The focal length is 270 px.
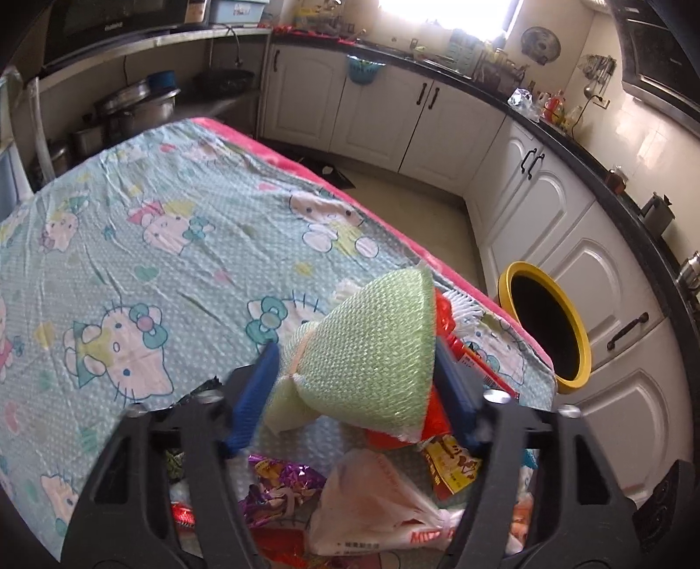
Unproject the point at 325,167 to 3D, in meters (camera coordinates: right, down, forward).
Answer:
(-0.134, -0.623, 1.429)

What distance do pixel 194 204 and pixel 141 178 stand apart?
0.13 meters

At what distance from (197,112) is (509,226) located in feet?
4.37

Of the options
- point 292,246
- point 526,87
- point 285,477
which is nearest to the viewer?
point 285,477

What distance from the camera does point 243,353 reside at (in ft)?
0.64

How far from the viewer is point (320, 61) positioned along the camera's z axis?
0.99m

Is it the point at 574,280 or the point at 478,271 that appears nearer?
the point at 574,280

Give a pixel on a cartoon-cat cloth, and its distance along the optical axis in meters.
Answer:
(153, 241), 0.232 meters

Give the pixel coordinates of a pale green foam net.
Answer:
(367, 350)

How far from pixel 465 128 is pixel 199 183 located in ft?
4.33

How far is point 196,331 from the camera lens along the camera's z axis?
0.632 feet

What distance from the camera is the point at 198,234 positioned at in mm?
254

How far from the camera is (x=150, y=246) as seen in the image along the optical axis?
227 mm

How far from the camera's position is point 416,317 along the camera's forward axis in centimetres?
10.7

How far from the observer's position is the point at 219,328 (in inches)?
7.94

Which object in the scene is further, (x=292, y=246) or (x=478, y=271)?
(x=478, y=271)

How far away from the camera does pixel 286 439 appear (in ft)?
0.53

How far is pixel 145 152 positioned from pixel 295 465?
489mm

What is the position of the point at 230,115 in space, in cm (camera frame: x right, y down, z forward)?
(-66.6, -91.2, 120.0)
